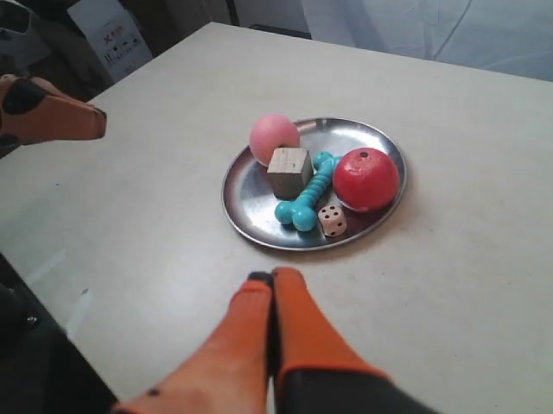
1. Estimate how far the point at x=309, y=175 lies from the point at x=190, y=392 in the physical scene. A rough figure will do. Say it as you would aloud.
five hundred thirty-six millimetres
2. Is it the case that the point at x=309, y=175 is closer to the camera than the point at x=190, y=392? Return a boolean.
false
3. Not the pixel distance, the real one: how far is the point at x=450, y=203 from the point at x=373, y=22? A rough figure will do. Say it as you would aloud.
six hundred eleven millimetres
